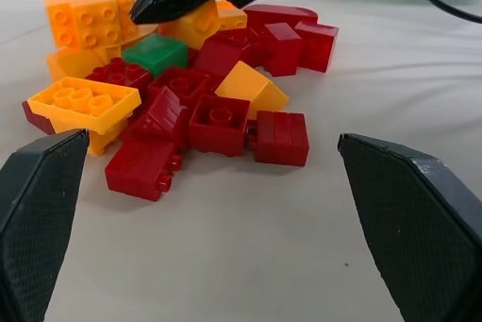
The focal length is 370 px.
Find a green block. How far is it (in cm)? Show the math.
Pixel: (157, 53)
Opposite edges: (131, 63), (186, 45)
Span in the image = sqrt((186 - 131)^2 + (63 - 45)^2) = 58 px
Real span ≈ 3.9 cm
Depth = focal length * real span / span in the image = 370 * 3.9 / 58 = 24.9 cm
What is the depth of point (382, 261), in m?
0.082
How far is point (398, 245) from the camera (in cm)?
7.6
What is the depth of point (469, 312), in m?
0.060
